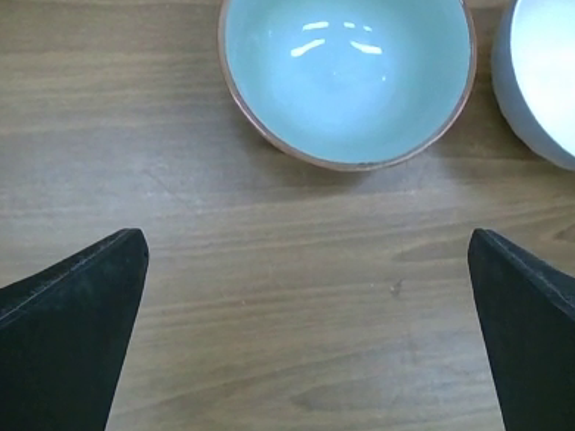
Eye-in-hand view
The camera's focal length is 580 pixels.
[request] Estimate how far from the lens point (x=469, y=311) is. Roughly is fine.
[reply] approximately 318 mm
[request] camera to point (x=399, y=200) distance pls
Roughly is fine.
[reply] approximately 318 mm
[request] Can you tell how far point (x=105, y=166) is from the camera? Roughly is fine.
[reply] approximately 303 mm
[request] How far is point (x=58, y=34) from where the picture was taken? Roughly is fine.
[reply] approximately 304 mm
[request] what is distance between point (x=368, y=287) and point (x=290, y=255)
Roughly is fine.
[reply] approximately 46 mm
[request] Guess how far point (x=531, y=52) is from the lens. Roughly is fine.
[reply] approximately 297 mm
